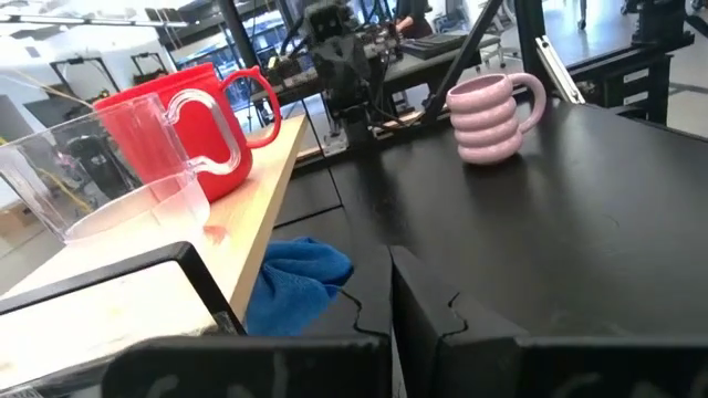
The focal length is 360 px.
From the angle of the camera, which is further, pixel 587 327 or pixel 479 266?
pixel 479 266

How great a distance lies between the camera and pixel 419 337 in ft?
0.24

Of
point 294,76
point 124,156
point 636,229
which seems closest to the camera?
point 124,156

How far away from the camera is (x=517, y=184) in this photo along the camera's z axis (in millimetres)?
433

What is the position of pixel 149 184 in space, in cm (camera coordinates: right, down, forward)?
(-9.5, -0.8, 16.3)

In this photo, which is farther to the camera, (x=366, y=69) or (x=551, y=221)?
(x=366, y=69)

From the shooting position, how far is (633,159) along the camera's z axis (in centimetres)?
39.4

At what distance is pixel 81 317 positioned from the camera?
5.16 inches

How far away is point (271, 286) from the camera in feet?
1.12

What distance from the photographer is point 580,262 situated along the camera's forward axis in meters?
0.29

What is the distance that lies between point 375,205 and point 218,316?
1.261 feet

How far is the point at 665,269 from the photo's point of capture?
0.26 m

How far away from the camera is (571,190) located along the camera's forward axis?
0.39 meters

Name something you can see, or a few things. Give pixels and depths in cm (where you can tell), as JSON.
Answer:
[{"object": "red mug", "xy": [181, 122]}, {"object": "glass", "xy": [122, 189]}, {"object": "lilac mug", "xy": [493, 111], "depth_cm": 46.3}]

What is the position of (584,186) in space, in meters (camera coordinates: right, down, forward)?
(0.245, -0.017, 0.383)

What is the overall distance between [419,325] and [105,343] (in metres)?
0.13

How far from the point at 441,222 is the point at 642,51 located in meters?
0.60

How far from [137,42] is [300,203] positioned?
199.95 inches
